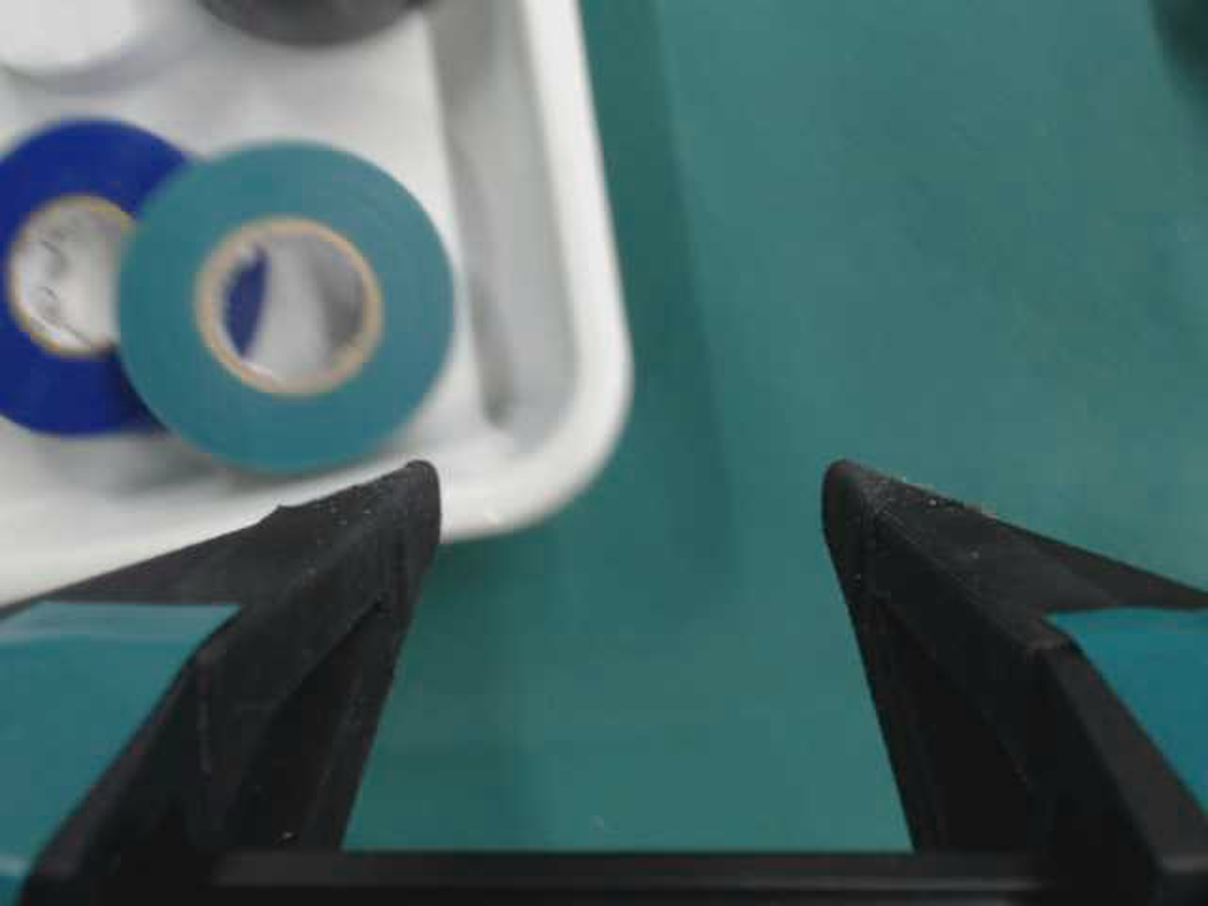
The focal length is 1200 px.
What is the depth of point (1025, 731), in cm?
9.4
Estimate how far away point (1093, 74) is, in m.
0.26
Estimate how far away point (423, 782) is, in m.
0.28
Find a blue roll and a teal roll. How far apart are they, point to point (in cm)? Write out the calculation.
Blue roll: at (102, 168), depth ≈ 27.5 cm
Teal roll: at (257, 423), depth ≈ 25.5 cm
Gap across the image ≈ 7.2 cm
Depth gap = 27.5 - 25.5 = 2.0 cm
Straight-line distance = √(gap across the image² + depth gap²) = √(7.2² + 2.0²) = 7.5 cm
